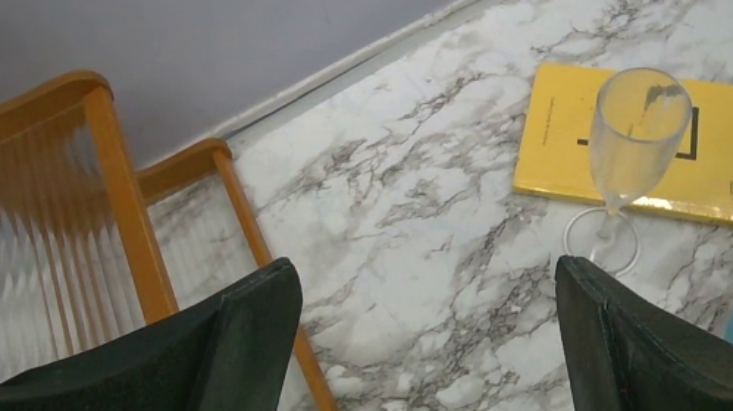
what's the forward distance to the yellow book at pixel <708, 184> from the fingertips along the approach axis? 257 mm more.
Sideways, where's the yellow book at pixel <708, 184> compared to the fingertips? For the yellow book at pixel <708, 184>: 238 mm right.
